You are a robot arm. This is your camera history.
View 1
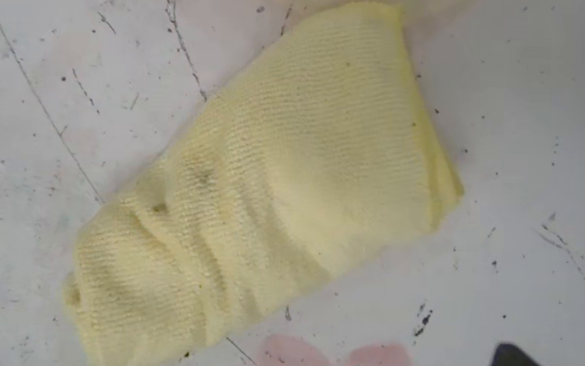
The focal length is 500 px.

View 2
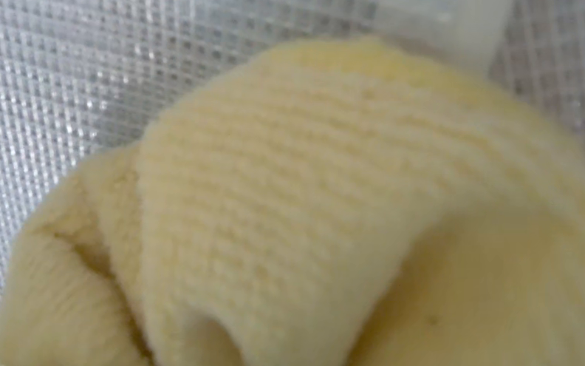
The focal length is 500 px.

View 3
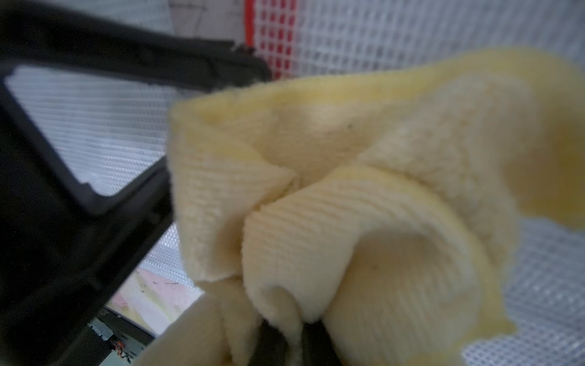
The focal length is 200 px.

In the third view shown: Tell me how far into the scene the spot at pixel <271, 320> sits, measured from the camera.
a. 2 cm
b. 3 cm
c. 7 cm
c. 7 cm
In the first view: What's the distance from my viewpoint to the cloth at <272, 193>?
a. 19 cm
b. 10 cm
a. 19 cm
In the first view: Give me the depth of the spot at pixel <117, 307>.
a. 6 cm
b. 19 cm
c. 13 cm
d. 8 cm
b. 19 cm
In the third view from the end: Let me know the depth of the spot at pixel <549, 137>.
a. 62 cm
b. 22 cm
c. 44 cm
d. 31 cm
b. 22 cm
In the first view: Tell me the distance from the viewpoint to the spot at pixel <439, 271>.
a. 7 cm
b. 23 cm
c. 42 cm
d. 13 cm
b. 23 cm
